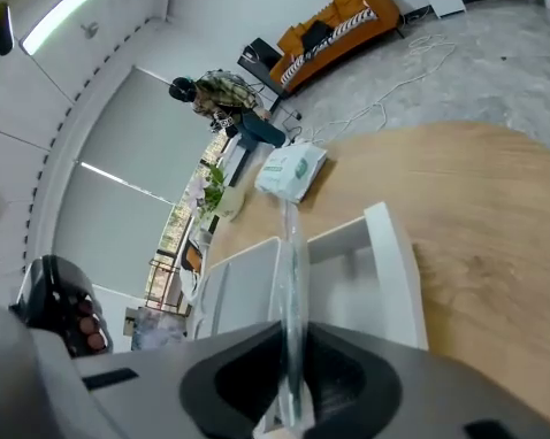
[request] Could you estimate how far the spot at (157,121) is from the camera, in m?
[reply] 2.50 m.
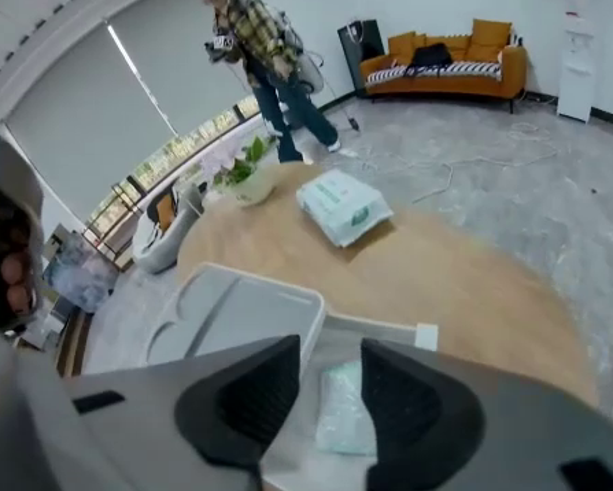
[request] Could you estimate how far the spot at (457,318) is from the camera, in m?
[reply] 0.21 m.
